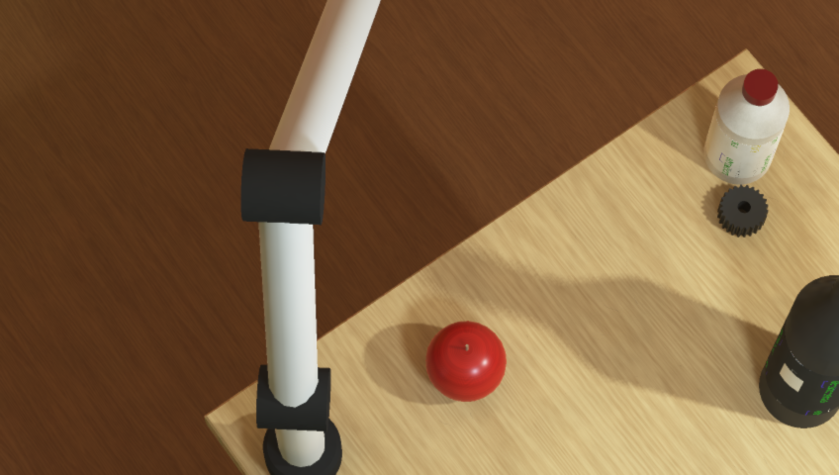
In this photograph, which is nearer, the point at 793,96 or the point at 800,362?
the point at 800,362

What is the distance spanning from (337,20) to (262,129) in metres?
1.291

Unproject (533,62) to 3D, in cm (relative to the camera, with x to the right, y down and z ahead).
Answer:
(15.6, -23.9, 303.3)

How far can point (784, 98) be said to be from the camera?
1968mm

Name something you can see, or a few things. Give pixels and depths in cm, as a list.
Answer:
- gear [739,219]: 202.5 cm

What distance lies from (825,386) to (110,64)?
1.444 meters

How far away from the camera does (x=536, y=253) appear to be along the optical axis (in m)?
2.034

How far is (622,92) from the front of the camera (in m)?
3.017

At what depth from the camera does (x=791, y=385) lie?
1.890m

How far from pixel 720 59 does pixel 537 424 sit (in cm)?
117.8

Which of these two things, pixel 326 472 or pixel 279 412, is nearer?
pixel 279 412

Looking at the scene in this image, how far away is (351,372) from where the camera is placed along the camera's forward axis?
6.535 feet

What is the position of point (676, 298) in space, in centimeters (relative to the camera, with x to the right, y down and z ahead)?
(23.3, 5.5, 201.9)

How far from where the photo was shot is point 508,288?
202.2cm

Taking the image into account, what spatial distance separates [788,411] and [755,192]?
0.214 m

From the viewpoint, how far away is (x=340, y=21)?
5.621 feet

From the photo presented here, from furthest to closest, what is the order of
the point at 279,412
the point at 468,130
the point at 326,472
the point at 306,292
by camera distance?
the point at 468,130
the point at 326,472
the point at 279,412
the point at 306,292

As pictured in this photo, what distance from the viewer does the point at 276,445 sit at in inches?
76.01
